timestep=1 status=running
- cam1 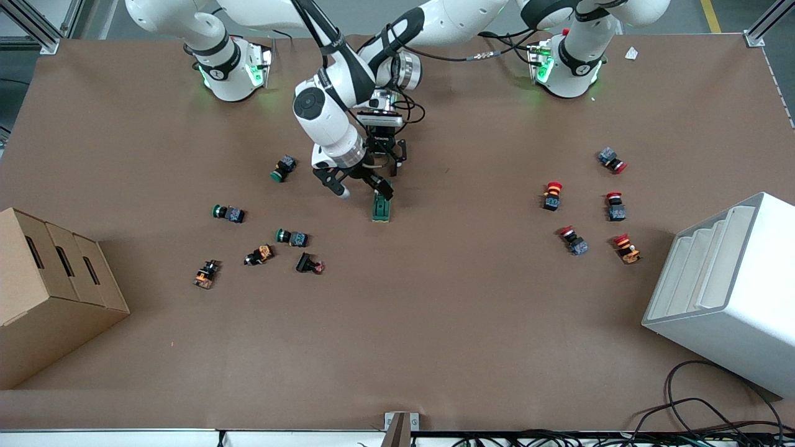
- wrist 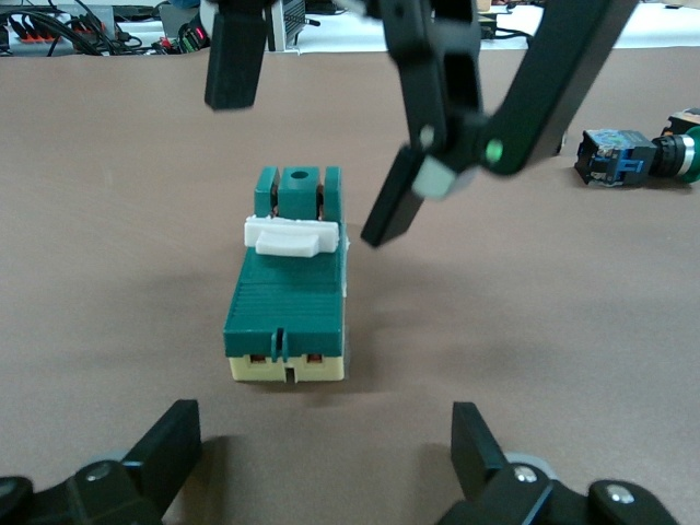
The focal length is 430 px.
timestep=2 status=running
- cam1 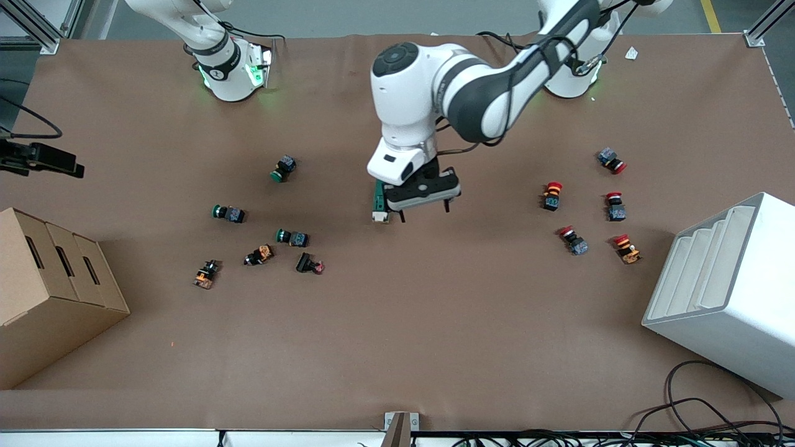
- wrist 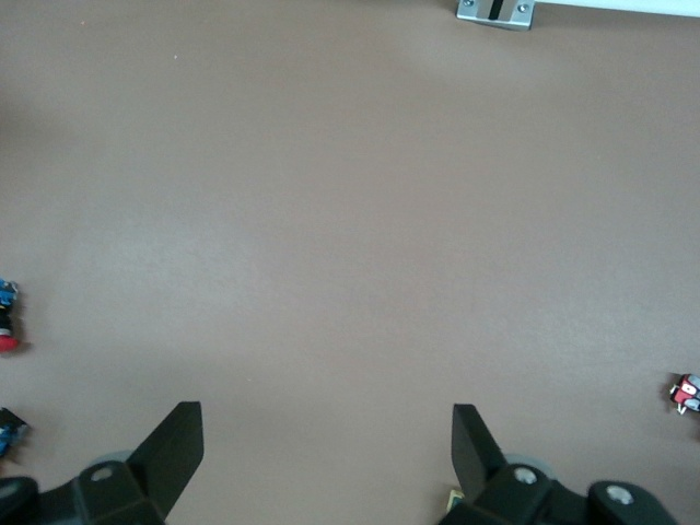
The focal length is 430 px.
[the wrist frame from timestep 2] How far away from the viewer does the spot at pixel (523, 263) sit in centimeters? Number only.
42.0
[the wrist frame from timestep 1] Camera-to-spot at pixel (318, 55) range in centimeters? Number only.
65.4
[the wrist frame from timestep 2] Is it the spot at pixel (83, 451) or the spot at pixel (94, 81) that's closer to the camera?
spot at pixel (83, 451)
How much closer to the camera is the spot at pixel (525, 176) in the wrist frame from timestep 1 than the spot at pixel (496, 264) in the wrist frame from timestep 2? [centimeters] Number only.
10.4
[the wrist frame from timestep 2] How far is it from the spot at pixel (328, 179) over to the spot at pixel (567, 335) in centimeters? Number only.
28.5
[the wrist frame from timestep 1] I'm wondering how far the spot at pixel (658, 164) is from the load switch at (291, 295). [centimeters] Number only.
28.9
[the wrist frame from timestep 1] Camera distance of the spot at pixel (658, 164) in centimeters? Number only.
30.0
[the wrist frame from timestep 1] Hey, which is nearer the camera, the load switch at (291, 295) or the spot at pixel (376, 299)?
load switch at (291, 295)
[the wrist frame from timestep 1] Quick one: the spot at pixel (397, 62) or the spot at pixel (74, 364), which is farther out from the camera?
spot at pixel (74, 364)
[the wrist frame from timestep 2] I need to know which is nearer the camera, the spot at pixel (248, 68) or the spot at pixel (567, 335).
spot at pixel (567, 335)
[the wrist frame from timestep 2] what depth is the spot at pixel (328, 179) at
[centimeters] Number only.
45.4
